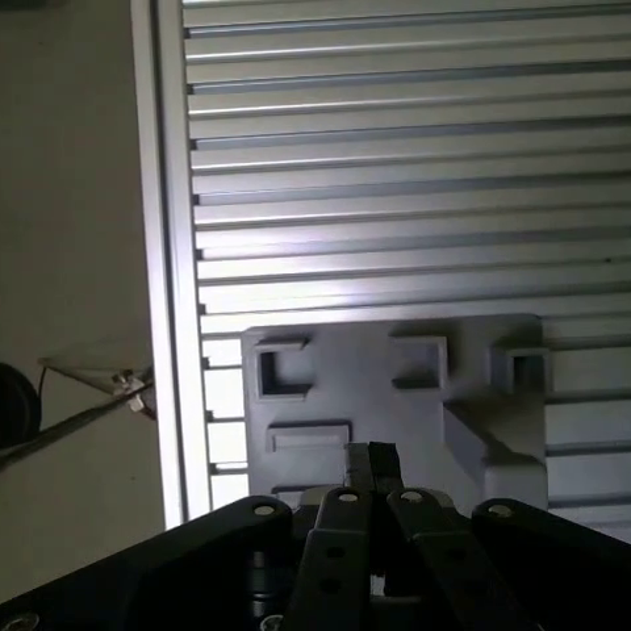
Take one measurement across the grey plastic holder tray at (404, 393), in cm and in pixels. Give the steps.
Real span ≈ 21.5 cm
Edge pixels: (247, 425), (543, 410)
Apparent span = √((543 − 247)² + (425 − 410)²) = 296 px
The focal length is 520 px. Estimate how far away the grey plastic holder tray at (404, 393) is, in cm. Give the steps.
Distance = focal length × real span / apparent span = 520 × 21.5 / 296 = 37.8 cm
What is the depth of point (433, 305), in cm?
37.7
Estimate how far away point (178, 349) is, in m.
0.386
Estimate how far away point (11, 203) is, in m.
1.166
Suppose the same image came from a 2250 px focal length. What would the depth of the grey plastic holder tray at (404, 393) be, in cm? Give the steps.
Distance = focal length × real span / apparent span = 2250 × 21.5 / 296 = 163.4 cm
